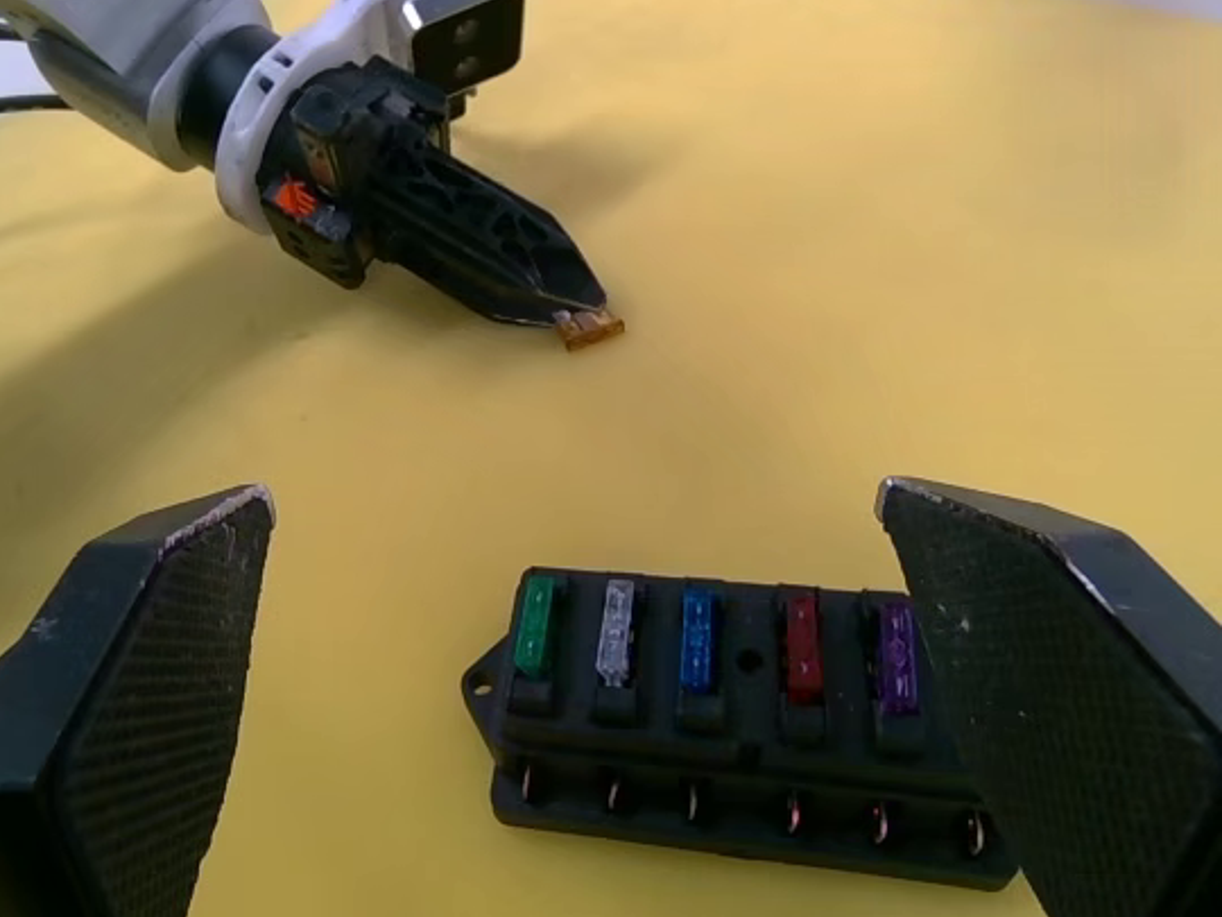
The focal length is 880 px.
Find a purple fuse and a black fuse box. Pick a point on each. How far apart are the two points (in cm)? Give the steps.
Purple fuse: pixel (897, 626), depth ~ 15.3 cm
Black fuse box: pixel (747, 721), depth ~ 14.7 cm
Offset in the image plane ~ 3.2 cm
Depth offset = 15.3 - 14.7 = 0.6 cm
Distance = sqrt(offset in the image plane**2 + depth offset**2) = sqrt(3.2**2 + 0.6**2) = 3.3 cm
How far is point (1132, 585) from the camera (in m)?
0.070
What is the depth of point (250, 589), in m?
0.098
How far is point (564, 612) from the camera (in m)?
0.169
